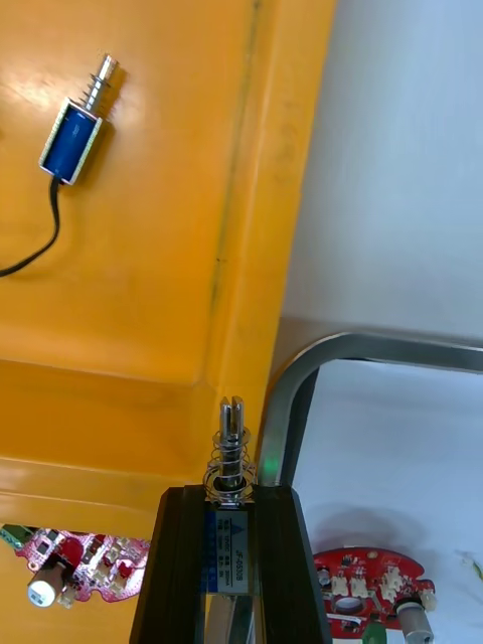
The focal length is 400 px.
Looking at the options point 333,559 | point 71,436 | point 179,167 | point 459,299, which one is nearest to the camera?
point 71,436

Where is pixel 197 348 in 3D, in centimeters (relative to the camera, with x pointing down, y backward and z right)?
(1.8, -19.8, -1.7)

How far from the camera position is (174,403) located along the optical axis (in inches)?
7.25

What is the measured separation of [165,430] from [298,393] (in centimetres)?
7.3

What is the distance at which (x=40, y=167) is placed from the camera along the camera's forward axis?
0.16 m

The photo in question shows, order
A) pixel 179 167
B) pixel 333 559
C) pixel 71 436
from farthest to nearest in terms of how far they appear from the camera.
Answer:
pixel 333 559 > pixel 179 167 > pixel 71 436

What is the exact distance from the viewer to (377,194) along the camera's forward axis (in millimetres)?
183

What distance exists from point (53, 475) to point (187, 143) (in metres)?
0.14

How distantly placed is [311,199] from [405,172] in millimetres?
45

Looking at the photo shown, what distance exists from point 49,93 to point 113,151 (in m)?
0.03

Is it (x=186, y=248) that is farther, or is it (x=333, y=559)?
(x=333, y=559)

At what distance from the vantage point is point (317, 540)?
0.757 ft

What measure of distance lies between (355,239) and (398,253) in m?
0.02

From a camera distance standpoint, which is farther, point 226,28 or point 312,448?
point 312,448

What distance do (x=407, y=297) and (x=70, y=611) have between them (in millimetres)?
269

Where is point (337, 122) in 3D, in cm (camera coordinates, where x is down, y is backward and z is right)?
(-8.5, -17.5, 4.7)

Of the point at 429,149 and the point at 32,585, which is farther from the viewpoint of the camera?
the point at 32,585

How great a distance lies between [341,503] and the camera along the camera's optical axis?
0.736 feet

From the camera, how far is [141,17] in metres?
0.16

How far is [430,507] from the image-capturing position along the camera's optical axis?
0.23 metres

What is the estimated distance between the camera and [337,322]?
0.20m

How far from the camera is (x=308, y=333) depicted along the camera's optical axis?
199 millimetres

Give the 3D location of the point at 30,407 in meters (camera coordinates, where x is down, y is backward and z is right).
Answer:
(0.040, -0.166, -0.085)
